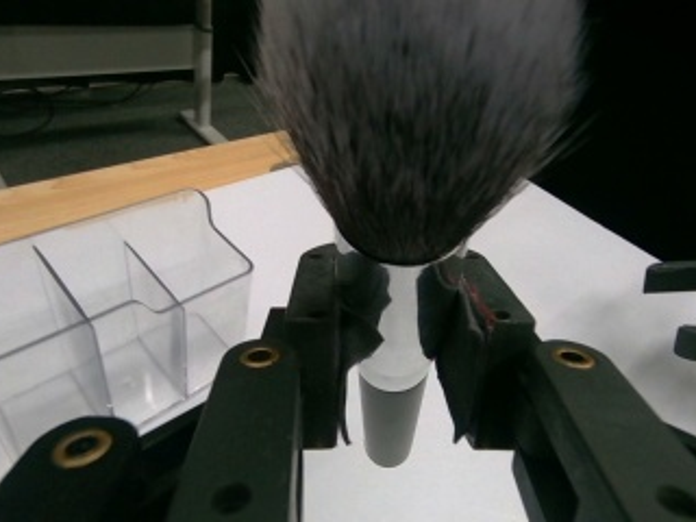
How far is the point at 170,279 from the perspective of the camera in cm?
28.8

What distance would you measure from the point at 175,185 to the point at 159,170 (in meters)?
0.031

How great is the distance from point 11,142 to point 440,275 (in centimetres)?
184.3

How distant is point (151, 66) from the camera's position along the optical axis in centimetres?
157.8

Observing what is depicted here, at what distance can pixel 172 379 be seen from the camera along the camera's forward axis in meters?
0.252

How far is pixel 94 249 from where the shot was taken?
23.4 cm

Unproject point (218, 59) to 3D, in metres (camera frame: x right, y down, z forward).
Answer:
(-0.574, -0.891, 2.079)

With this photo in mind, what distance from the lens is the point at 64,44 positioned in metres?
1.383

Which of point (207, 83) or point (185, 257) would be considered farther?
point (207, 83)

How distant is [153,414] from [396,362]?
21.3cm

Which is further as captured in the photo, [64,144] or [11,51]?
[64,144]

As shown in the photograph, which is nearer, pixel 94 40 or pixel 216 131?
pixel 94 40

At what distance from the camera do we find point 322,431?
0.267 ft

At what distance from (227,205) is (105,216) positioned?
0.628 feet

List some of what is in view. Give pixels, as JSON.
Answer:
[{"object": "clear plastic three-compartment organiser", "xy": [85, 312]}, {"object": "fluffy grey-bristled makeup brush", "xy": [418, 131]}]

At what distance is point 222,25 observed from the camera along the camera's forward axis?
185.4cm

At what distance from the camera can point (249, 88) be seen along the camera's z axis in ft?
7.293

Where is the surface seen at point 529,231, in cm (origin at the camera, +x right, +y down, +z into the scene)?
(19.0, -3.1, 49.7)
